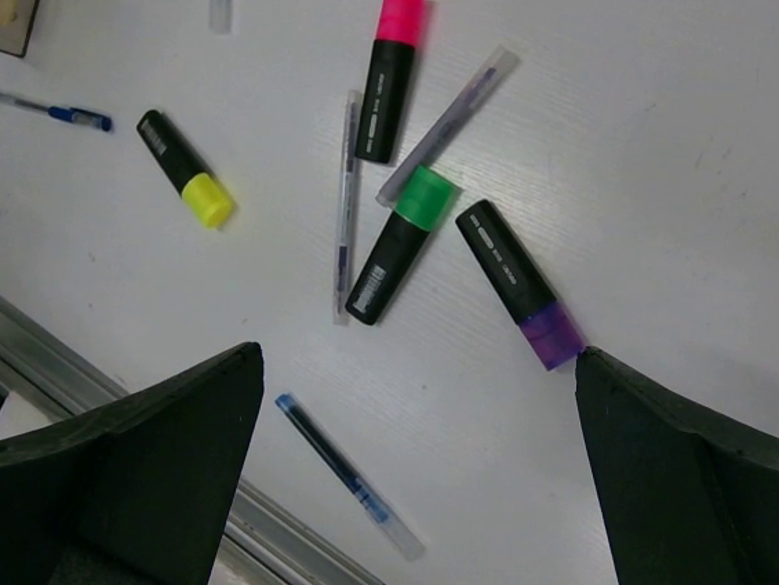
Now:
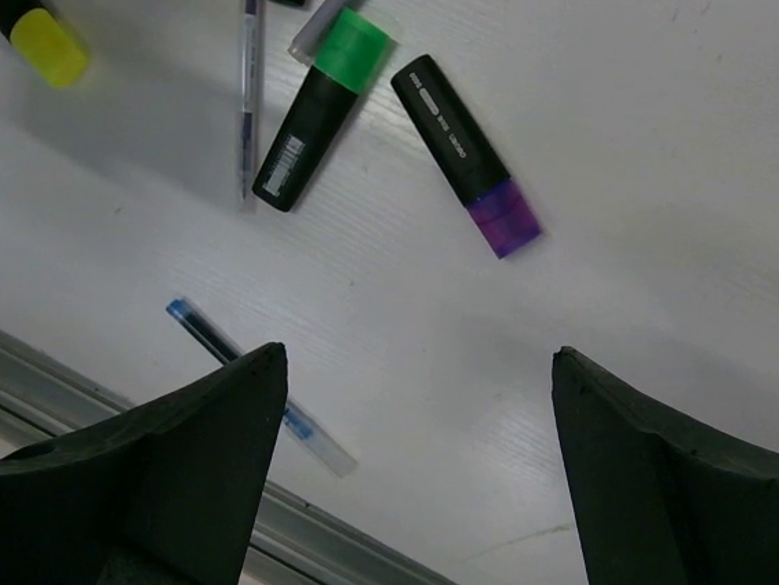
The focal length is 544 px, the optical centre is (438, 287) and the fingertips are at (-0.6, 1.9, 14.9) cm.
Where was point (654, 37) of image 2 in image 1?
[681, 179]
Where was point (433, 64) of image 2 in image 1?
[489, 206]
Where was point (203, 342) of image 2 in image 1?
[302, 431]
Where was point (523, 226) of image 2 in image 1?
[568, 343]
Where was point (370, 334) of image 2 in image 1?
[438, 431]
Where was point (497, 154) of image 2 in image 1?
[544, 280]
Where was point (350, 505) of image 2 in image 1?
out of view
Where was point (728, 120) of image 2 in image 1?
[757, 249]
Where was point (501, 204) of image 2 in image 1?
[548, 323]
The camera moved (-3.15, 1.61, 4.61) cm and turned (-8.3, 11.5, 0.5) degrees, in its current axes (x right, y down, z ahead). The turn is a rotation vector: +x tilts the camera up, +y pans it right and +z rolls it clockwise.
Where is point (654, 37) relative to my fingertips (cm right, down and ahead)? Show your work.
In image 1: (681, 179)
Lens distortion: small
Without the rotation = (681, 179) rotated by (8.3, -11.5, -0.5) degrees = (565, 102)
Shift in x = 565 - 654 = -89 px
Pixels from centre = 565 - 438 = 127 px
Depth = (focal length · move right - pixels from centre · move ahead) / shift = (544 · (-3.15) - 127 · 4.61) / (-89) = (-1713.6 - 585.47) / (-89) = -2299.07 / (-89) = 25.8 cm
Right of the camera ≈ 10.4 cm
Down from the camera ≈ -12.0 cm
Offset = (right, down, depth) - fingertips = (10.4, -12.0, 25.8) - (-0.6, 1.9, 14.9) = (11.0, -13.9, 10.9) cm
Between the fingers? no
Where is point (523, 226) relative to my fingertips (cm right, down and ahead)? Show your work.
In image 1: (568, 343)
Lens distortion: small
Without the rotation = (568, 343) rotated by (8.3, -11.5, -0.5) degrees = (456, 263)
Shift in x = 456 - 523 = -67 px
Pixels from centre = 456 - 438 = 18 px
Depth = (focal length · move right - pixels from centre · move ahead) / shift = (544 · (-3.15) - 18 · 4.61) / (-67) = (-1713.6 - 82.98) / (-67) = -1796.58 / (-67) = 26.8 cm
Right of the camera = (x - centre x) · depth / focal length = (523 - 438) · 26.8 / 544 = 4.2 cm
Down from the camera = (y - centre y) · depth / focal length = (226 - 287) · 26.8 / 544 = -3.0 cm
Offset = (right, down, depth) - fingertips = (4.2, -3.0, 26.8) - (-0.6, 1.9, 14.9) = (4.8, -4.9, 11.9) cm
Between the fingers? no
